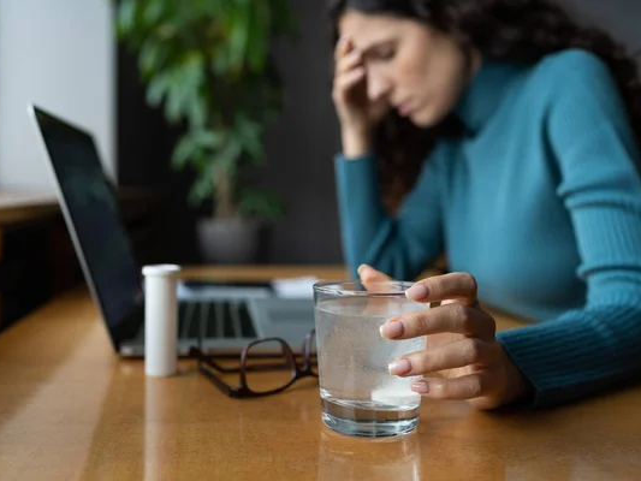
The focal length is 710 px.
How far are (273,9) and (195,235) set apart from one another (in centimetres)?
125

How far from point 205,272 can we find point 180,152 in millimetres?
1592

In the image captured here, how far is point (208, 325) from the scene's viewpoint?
0.93 m

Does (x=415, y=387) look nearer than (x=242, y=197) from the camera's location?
Yes

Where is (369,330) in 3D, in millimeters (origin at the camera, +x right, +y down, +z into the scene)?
(36, 65, 518)

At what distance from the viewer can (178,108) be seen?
2.91m

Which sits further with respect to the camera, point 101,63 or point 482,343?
point 101,63

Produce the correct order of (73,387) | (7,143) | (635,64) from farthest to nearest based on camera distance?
1. (7,143)
2. (635,64)
3. (73,387)

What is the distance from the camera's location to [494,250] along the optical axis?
1.25 metres

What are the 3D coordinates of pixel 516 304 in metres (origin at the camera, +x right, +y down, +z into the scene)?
(0.33, 0.11, 1.21)

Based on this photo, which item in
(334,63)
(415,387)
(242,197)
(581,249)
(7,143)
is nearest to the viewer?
(415,387)

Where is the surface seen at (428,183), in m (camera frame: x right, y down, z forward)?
(0.25, -0.13, 1.62)

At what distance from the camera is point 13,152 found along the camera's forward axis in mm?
2446

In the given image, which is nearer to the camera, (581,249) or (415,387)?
(415,387)

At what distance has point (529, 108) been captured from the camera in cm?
118

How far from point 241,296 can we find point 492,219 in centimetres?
46

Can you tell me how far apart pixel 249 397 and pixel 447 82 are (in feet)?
2.81

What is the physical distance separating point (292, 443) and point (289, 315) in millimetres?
494

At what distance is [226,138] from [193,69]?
1.09 feet

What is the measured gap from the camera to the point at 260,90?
318 cm

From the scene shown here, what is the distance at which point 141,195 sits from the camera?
101 inches

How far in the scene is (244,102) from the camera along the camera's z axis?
3132mm

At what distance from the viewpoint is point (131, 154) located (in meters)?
3.16
